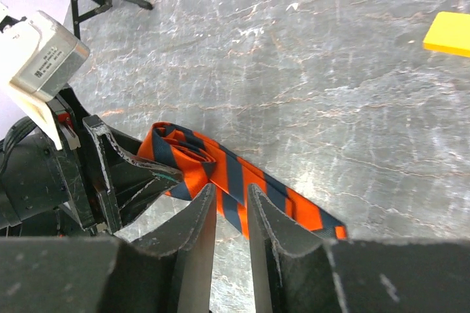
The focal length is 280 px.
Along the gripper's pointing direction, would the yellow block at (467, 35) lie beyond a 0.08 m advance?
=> Yes
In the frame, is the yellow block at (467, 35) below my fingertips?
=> No
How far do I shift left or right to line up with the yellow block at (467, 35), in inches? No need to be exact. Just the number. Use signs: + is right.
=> +7
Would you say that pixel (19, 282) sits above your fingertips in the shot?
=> No
